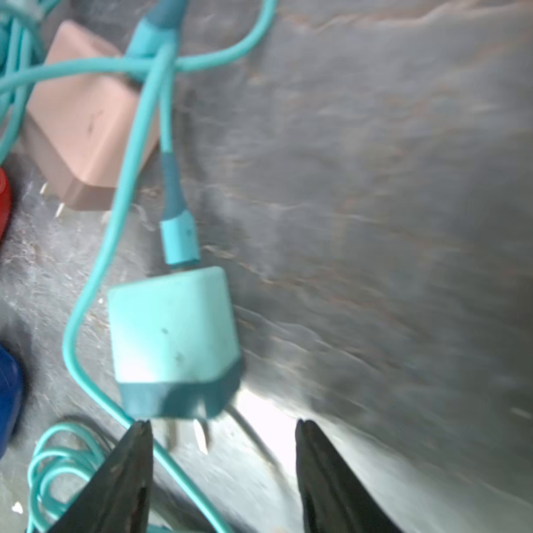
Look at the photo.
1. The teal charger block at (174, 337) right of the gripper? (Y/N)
N
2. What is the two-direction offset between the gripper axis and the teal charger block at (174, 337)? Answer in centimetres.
left by 1.6 centimetres, up by 2.6 centimetres
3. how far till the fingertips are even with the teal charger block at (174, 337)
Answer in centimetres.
1.3 centimetres
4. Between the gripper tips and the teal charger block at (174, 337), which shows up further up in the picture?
the teal charger block at (174, 337)
